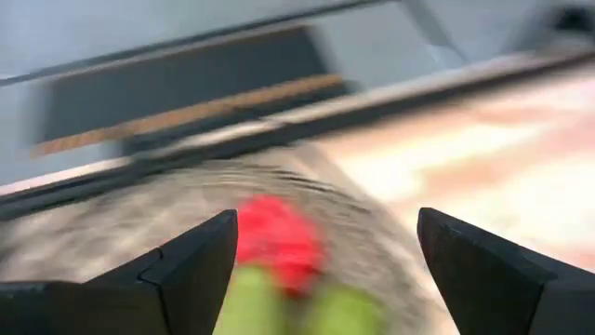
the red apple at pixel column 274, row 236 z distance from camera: 0.7 feet
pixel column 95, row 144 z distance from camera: 4.5 feet
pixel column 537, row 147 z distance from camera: 1.1 feet
